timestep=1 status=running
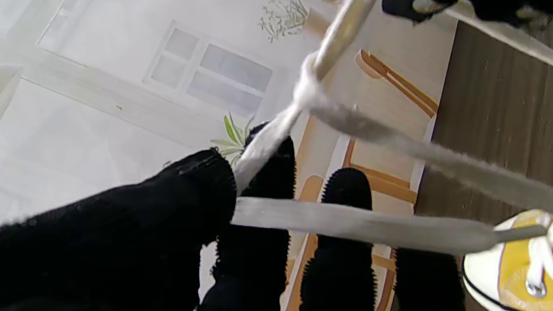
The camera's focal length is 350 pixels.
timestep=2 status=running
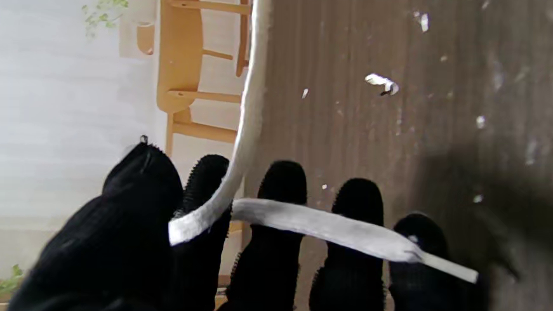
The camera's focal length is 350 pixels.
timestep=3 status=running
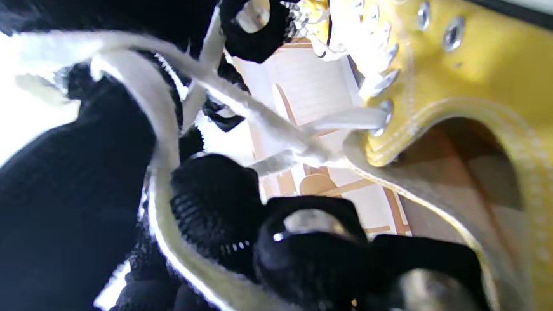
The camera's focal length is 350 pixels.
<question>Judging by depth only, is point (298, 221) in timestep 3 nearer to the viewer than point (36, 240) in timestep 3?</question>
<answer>no</answer>
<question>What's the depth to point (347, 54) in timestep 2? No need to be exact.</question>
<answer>about 8 inches</answer>
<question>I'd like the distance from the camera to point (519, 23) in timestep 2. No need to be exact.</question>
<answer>about 4 inches</answer>
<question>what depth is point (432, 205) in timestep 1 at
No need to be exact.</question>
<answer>about 16 inches</answer>
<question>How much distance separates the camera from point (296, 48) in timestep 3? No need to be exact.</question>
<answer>about 22 inches</answer>
